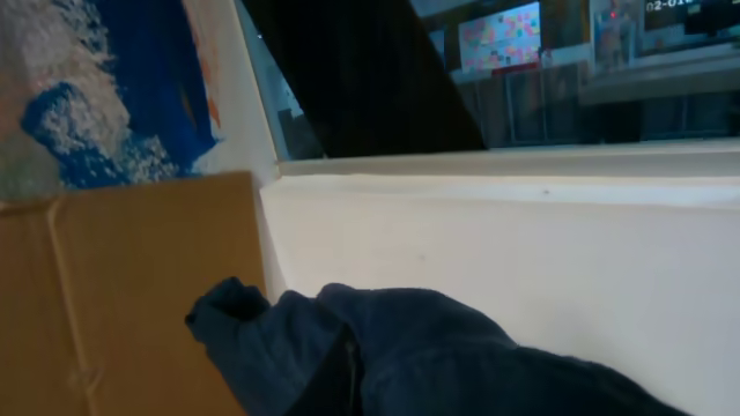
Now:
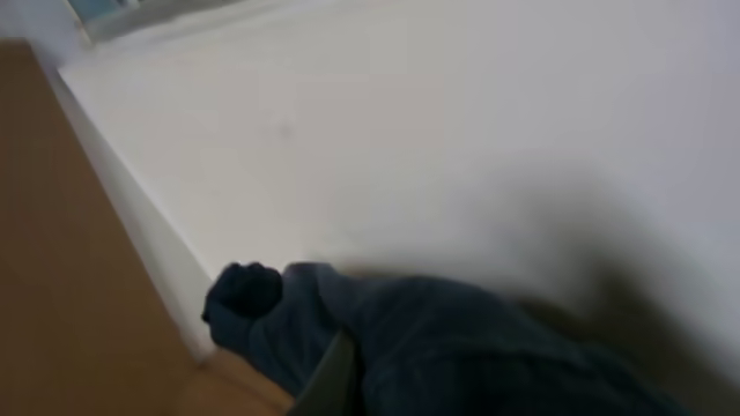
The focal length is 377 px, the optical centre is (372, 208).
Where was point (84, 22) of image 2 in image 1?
[280, 162]
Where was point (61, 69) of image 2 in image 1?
[261, 189]
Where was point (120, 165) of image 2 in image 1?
[273, 253]
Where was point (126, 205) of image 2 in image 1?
[269, 282]
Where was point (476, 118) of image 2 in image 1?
[547, 268]
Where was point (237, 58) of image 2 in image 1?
[398, 208]
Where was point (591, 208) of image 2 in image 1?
[616, 330]
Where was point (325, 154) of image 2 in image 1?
[442, 272]
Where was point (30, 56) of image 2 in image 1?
[248, 180]
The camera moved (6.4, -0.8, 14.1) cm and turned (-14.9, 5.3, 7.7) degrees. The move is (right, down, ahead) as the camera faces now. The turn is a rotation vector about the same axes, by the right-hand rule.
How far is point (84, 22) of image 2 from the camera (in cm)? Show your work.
Same point in image 1: (280, 162)
Lens distortion: small
Corrected for the turn = (280, 162) rotated by (14.9, -5.3, -7.7) degrees = (222, 71)
Parallax in x = 222 - 84 = 138 px
Pixels from centre = 222 - 372 = -150 px
Depth = (focal length * move right - pixels from centre * move ahead) / parallax = (377 * 6.4 - (-150) * 14.1) / 138 = (2412.8 - (-2115)) / 138 = 4527.8 / 138 = 32.8 cm
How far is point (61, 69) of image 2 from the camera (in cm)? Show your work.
Same point in image 1: (261, 189)
Lens distortion: small
Corrected for the turn = (261, 189) rotated by (14.9, -5.3, -7.7) degrees = (207, 104)
Parallax in x = 207 - 61 = 146 px
Pixels from centre = 207 - 372 = -165 px
Depth = (focal length * move right - pixels from centre * move ahead) / parallax = (377 * 6.4 - (-165) * 14.1) / 146 = (2412.8 - (-2326.5)) / 146 = 4739.3 / 146 = 32.5 cm
